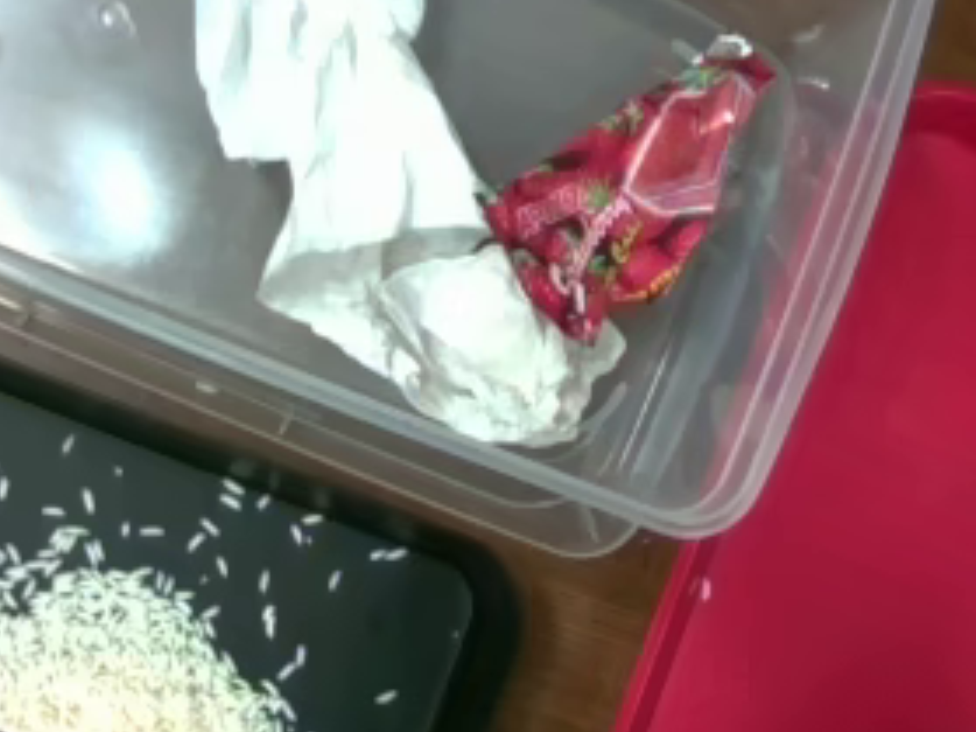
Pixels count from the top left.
the red wrapper depth (millimeters): 354
the red wrapper width across (millimeters): 50
